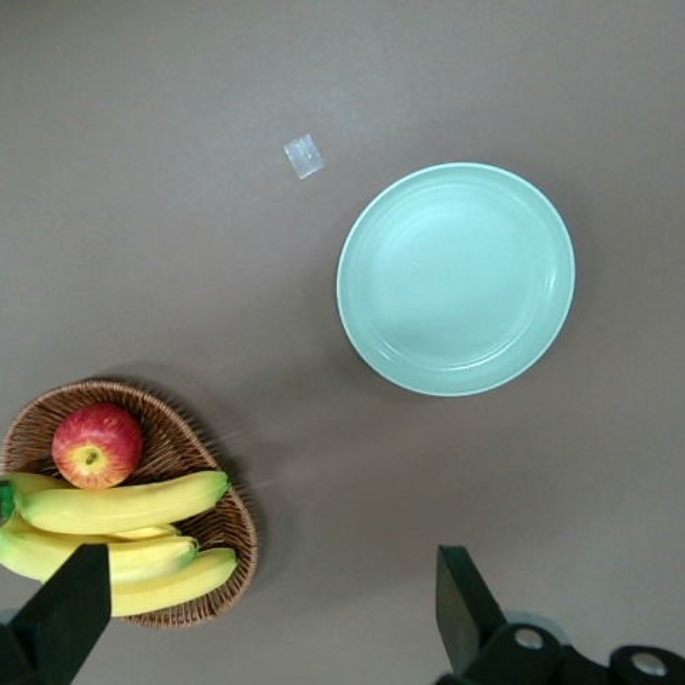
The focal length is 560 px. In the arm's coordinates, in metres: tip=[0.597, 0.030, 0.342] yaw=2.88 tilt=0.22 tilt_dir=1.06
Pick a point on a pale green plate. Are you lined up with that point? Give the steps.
Pale green plate: at (455, 274)
Spot straight below the gripper: (319, 301)
Error right in the image ≈ 0.118 m
Error up in the image ≈ 0.024 m
Image right, in the arm's axes = (cos(yaw), sin(yaw)) = (cos(2.88), sin(2.88)) = (-0.966, 0.259)
Image up, in the arm's axes = (-sin(yaw), cos(yaw)) = (-0.259, -0.966)
Move = error right * image right + error up * image up = 0.118 * (-0.966, 0.259) + 0.024 * (-0.259, -0.966) = (-0.120, 0.007) m
New position = tip + move = (0.597, 0.030) + (-0.120, 0.007) = (0.477, 0.037) m
Distance to move = sqrt((-0.120)^2 + 0.007^2) = 0.120 m
Lined up (within 0.02 m)? 0.120 >= 0.02, so no
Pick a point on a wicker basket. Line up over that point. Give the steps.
Wicker basket: at (177, 450)
Spot straight below the gripper: (319, 301)
Error right in the image ≈ -0.136 m
Error up in the image ≈ -0.140 m
Image right, in the arm's axes = (cos(yaw), sin(yaw)) = (cos(2.88), sin(2.88)) = (-0.966, 0.259)
Image up, in the arm's axes = (-sin(yaw), cos(yaw)) = (-0.259, -0.966)
Move = error right * image right + error up * image up = -0.136 * (-0.966, 0.259) + (-0.140) * (-0.259, -0.966) = (0.168, 0.100) m
New position = tip + move = (0.597, 0.030) + (0.168, 0.100) = (0.765, 0.130) m
Distance to move = sqrt(0.168^2 + 0.100^2) = 0.196 m
Lined up before the move (within 0.02 m)? 0.196 >= 0.02, so no
